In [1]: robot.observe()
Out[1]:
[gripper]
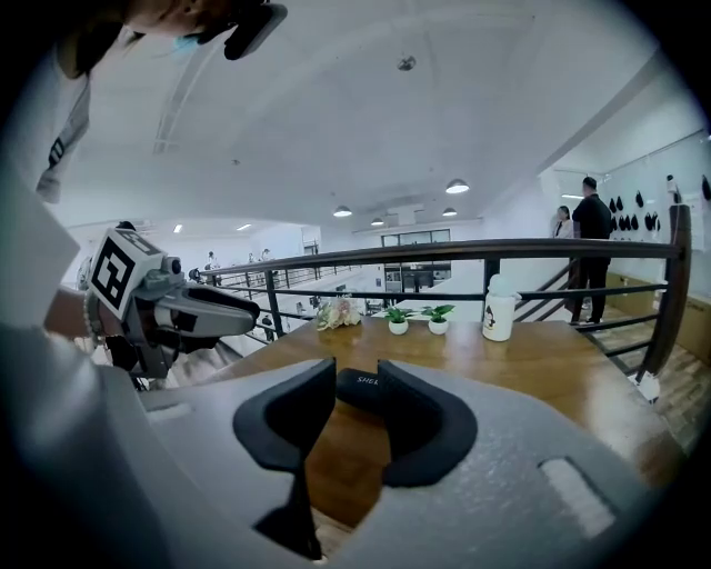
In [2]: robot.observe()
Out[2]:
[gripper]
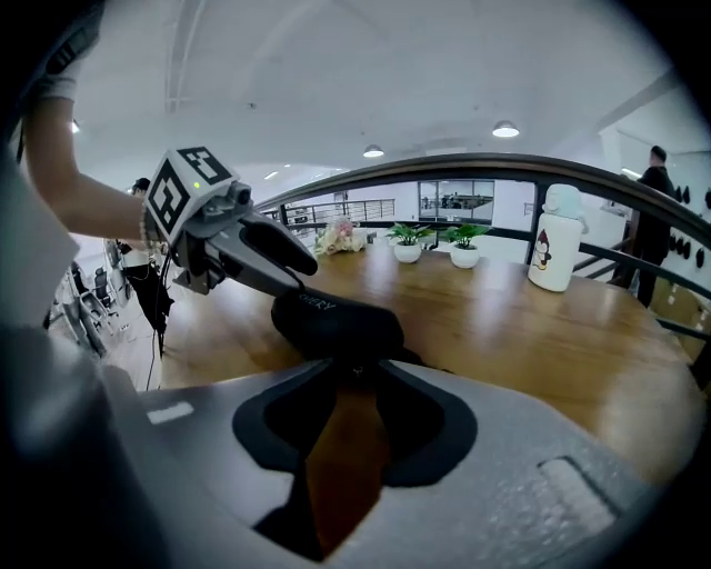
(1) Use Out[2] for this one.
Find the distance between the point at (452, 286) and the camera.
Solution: 10.4 in.
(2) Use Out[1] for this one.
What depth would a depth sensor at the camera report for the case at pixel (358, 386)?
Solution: 10.3 in.
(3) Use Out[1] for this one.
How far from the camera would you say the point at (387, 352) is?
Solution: 16.9 in.
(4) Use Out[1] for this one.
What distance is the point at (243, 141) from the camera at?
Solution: 87.1 in.
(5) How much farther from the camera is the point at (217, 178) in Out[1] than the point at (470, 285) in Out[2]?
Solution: 86.1 in.
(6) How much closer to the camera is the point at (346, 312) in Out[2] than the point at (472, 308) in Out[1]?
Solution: 19.7 in.
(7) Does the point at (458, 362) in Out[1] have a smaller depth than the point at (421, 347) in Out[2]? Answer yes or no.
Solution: No.
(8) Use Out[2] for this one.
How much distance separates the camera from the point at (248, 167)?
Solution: 120.7 in.
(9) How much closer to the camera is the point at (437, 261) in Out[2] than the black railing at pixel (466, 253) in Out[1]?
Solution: 8.8 in.
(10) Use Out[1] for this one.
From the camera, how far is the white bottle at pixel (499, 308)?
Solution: 14.2 in.
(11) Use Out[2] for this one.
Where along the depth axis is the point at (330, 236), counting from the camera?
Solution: 19.2 in.
